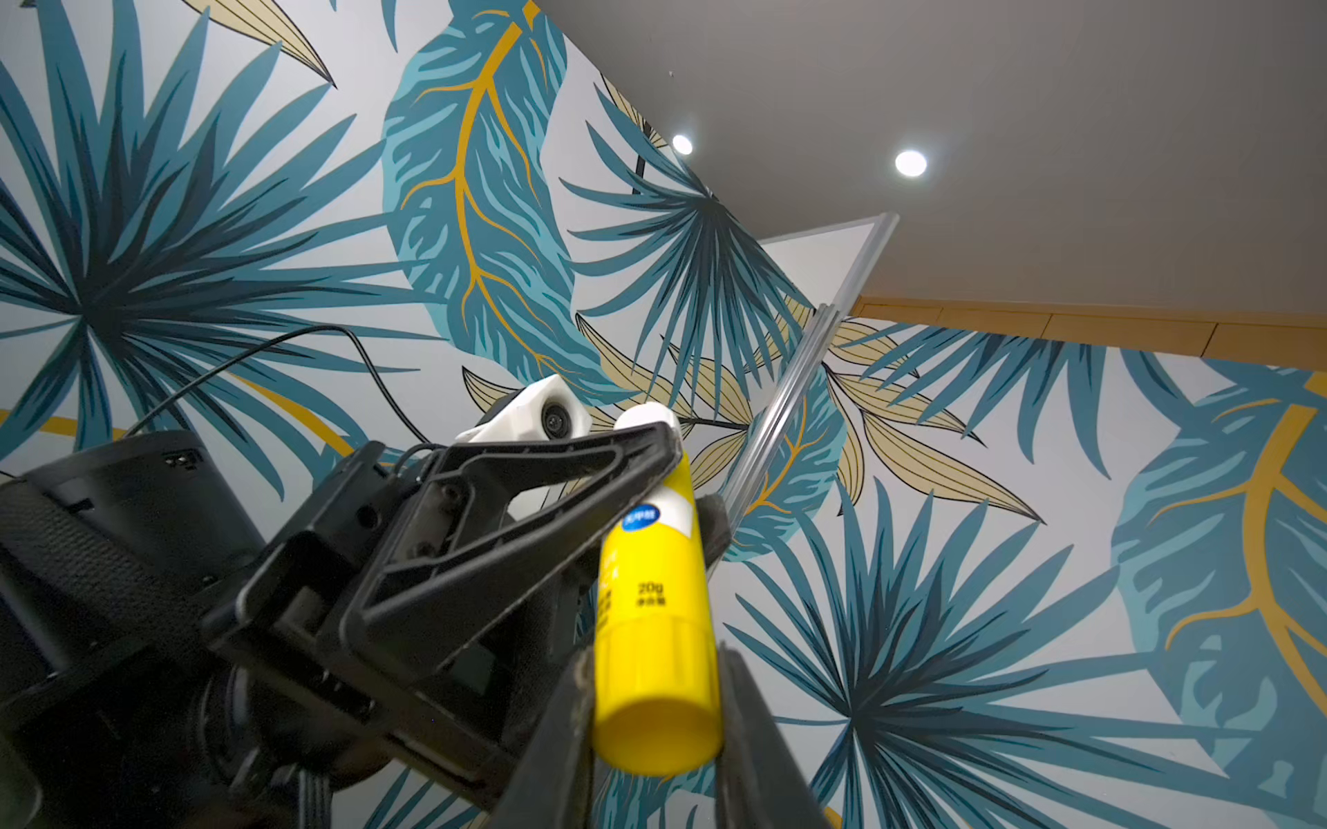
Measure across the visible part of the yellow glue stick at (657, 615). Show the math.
True size ≈ 2.2 cm
Edges: (598, 615), (710, 615)
Size in the image = 710 - 598 = 112 px
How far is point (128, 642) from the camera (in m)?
0.13
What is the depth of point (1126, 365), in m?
0.49
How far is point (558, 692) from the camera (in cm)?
8.0
